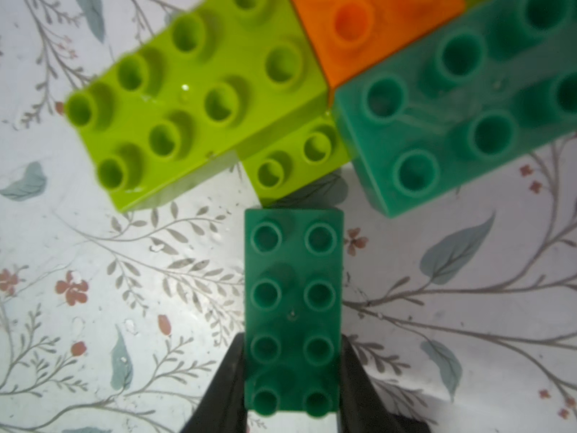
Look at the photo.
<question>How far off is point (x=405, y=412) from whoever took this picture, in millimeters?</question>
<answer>106mm</answer>
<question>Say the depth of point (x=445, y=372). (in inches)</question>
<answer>4.0in</answer>
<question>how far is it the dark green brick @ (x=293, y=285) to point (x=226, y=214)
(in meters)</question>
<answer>0.044m</answer>
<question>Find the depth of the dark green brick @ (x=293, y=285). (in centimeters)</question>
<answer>7.8cm</answer>
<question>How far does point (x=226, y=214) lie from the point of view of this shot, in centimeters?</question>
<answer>10.4cm</answer>
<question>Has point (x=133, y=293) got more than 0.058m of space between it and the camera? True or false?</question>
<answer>True</answer>
